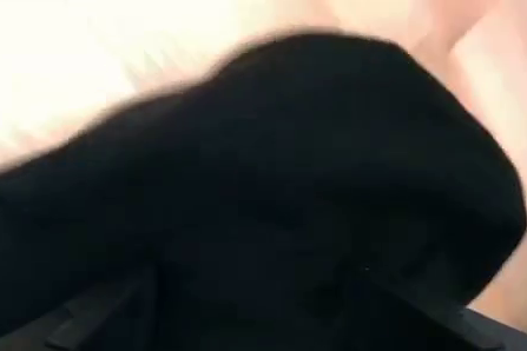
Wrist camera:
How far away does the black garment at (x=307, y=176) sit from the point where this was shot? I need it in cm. It's 15.1 cm away.
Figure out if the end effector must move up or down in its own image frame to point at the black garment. Head up to aim at the black garment.
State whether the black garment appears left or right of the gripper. Confirmed: right.
